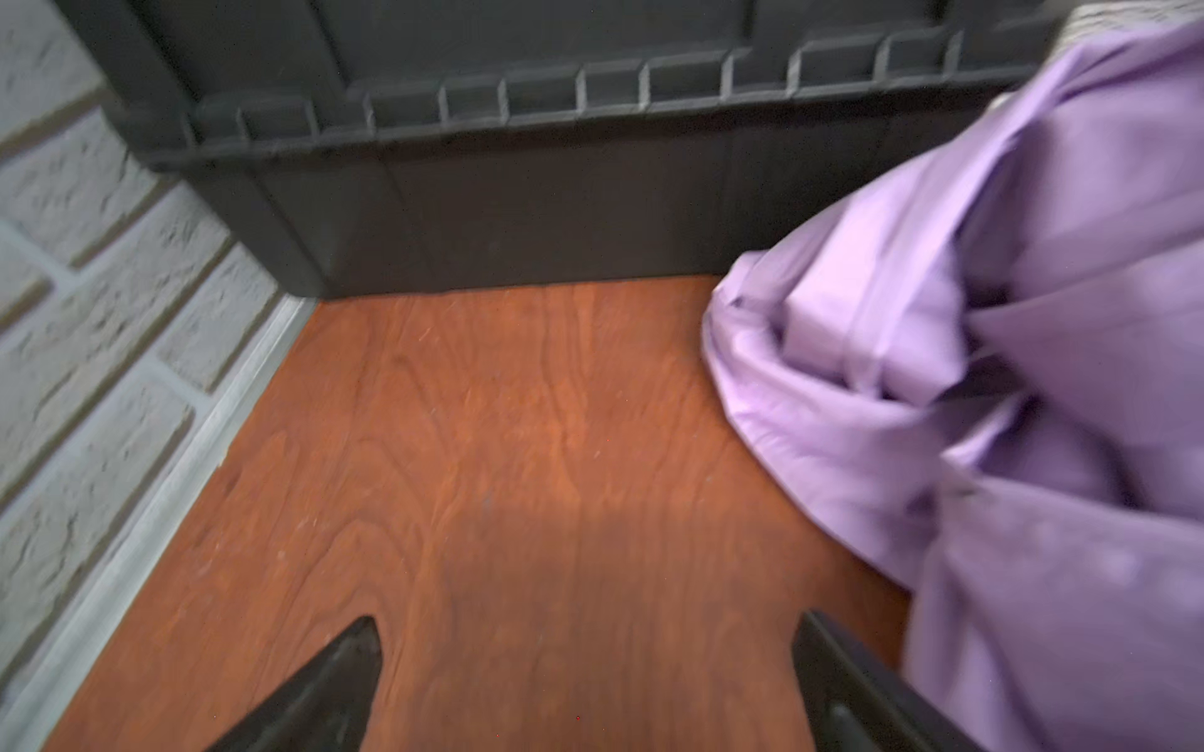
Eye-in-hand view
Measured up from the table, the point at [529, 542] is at 0 millimeters.
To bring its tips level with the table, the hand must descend 70 millimeters.
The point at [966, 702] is 30 millimeters above the table.
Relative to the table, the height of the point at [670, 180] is 66 millimeters.
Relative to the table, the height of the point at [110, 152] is 103 millimeters.
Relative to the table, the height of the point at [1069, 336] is 92 millimeters.
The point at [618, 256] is 22 millimeters above the table.
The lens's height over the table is 176 millimeters.
